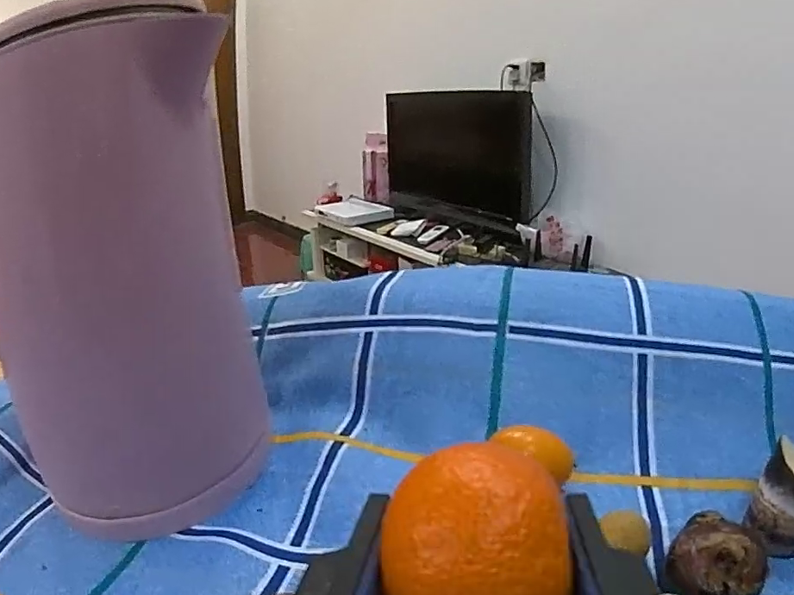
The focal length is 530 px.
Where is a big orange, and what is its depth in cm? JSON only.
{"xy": [475, 528], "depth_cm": 8.8}
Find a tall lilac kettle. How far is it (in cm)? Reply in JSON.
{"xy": [87, 134], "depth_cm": 13.4}
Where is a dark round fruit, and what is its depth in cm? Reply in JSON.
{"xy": [715, 563], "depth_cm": 17.6}
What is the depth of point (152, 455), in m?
0.20
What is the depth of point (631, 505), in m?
0.23
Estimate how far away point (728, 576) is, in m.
0.17
